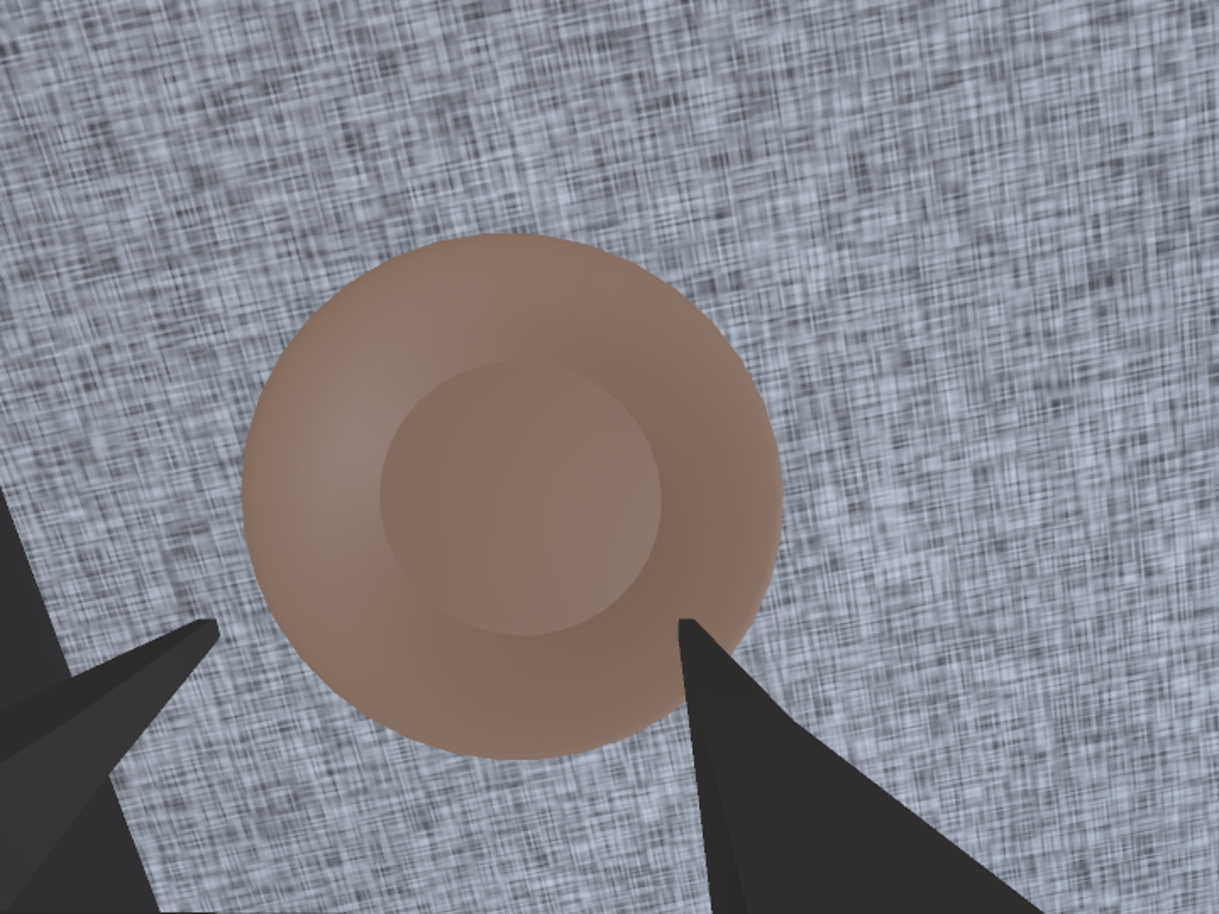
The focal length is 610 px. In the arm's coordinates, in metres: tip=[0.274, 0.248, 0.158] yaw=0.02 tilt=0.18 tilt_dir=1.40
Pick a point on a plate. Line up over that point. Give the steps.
Plate: at (510, 495)
Spot straight below the gripper: (495, 541)
Offset right in the picture ~ 0.005 m
Offset up in the picture ~ 0.015 m
Picture right, in the arm's axes = (cos(yaw), sin(yaw)) = (cos(0.02), sin(0.02)) = (1.000, 0.020)
Picture up, in the arm's axes = (-sin(yaw), cos(yaw)) = (-0.020, 1.000)
Move = offset right * picture right + offset up * picture up = 0.005 * (1.000, 0.020) + 0.015 * (-0.020, 1.000) = (0.005, 0.015) m
New position = tip + move = (0.274, 0.248) + (0.005, 0.015) = (0.279, 0.263) m
Length of the move = sqrt(0.005**2 + 0.015**2) = 0.016 m
Lined up to begin with (within 0.02 m)? 0.016 < 0.02, so yes
